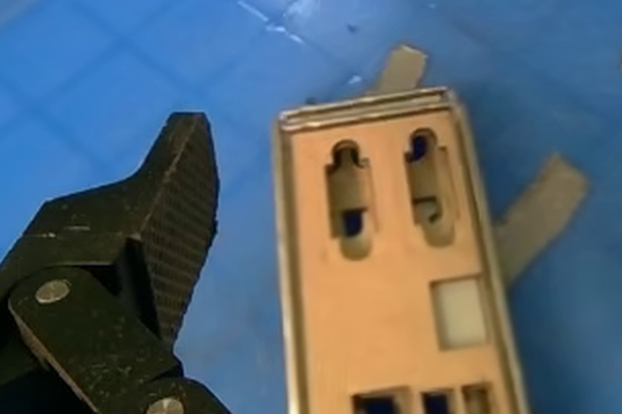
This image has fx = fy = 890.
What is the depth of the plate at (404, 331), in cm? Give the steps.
True span ≈ 4.9 cm
Opposite edges: (283, 309), (502, 285)
Span in the image = √((502 − 283)² + (309 − 285)²) = 220 px
Depth = focal length × true span / span in the image = 890 × 4.9 / 220 = 19.8 cm
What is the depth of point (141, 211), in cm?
12.2
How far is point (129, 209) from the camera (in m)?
0.123
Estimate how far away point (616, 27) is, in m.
0.261
